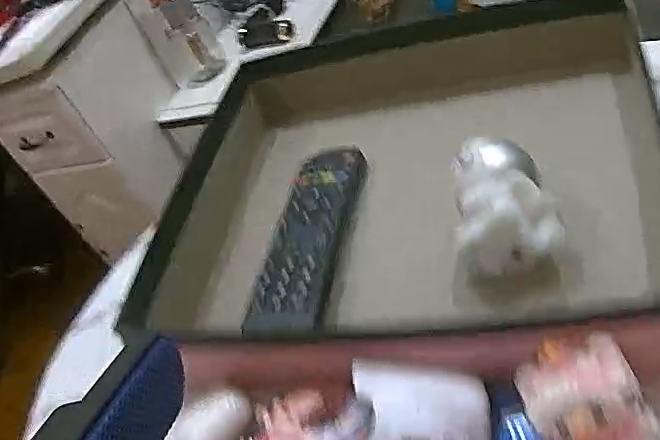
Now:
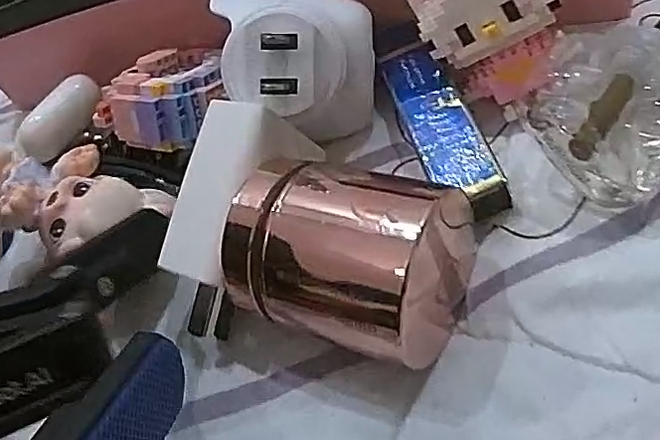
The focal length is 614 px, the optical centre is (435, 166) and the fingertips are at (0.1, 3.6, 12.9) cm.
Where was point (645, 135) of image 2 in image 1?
out of view
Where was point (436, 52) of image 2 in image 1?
[537, 430]
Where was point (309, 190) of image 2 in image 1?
out of view
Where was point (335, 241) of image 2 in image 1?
out of view
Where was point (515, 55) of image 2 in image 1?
[601, 439]
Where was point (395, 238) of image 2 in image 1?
out of view
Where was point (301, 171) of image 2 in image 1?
out of view
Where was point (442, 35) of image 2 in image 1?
[544, 423]
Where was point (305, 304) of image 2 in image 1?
out of view
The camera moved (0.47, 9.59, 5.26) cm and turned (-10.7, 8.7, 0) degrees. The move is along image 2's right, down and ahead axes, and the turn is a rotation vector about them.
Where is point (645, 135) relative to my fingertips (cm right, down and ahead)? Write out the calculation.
In image 1: out of view, so can't triangulate
Estimated depth ≈ 16.5 cm
Right of the camera ≈ 5.9 cm
Down from the camera ≈ -0.9 cm
Offset = (right, down, depth) - fingertips = (5.9, -0.9, 16.5) - (0.1, 3.6, 12.9) = (5.8, -4.5, 3.6) cm
If I closed now, would that point be between the fingertips? no
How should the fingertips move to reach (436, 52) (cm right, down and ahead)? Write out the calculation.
In image 1: (537, 430)
Lens distortion: too large to triangulate
Estimated depth ≈ 18.7 cm
Right of the camera = (x - centre x) · depth / focal length = (436 - 435) · 18.7 / 614 = 0.0 cm
Down from the camera = (y - centre y) · depth / focal length = (52 - 166) · 18.7 / 614 = -3.5 cm
Offset = (right, down, depth) - fingertips = (0.0, -3.5, 18.7) - (0.1, 3.6, 12.9) = (-0.1, -7.1, 5.8) cm
If I closed now, would that point be between the fingertips? no
